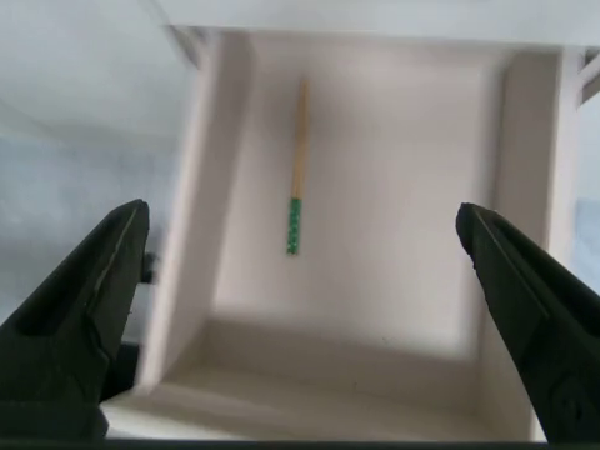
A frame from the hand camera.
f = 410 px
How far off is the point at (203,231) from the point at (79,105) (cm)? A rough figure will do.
Around 27 cm, point to point.
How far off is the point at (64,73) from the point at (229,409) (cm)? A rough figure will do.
Around 42 cm, point to point.
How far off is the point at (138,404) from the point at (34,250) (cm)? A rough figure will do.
Around 78 cm, point to point.
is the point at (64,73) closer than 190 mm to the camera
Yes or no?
no
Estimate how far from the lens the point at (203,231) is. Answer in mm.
It's about 470 mm away.
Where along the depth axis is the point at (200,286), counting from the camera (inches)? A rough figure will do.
Somewhere near 19 in.
